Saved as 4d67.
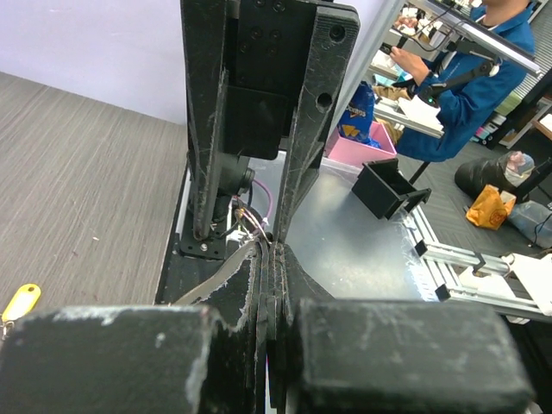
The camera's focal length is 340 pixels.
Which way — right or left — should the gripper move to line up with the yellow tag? Left
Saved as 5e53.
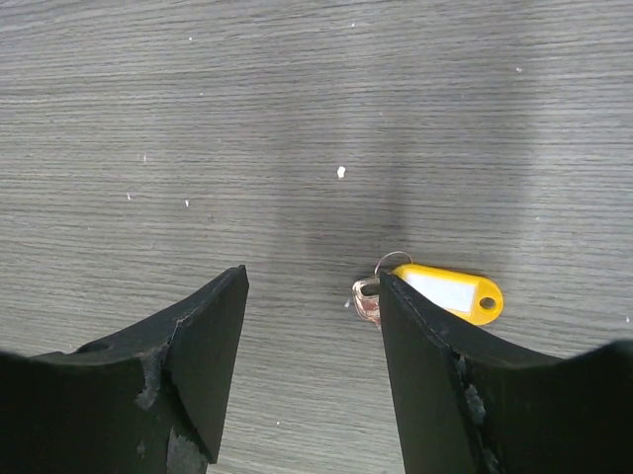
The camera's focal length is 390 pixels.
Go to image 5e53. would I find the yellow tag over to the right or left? Right
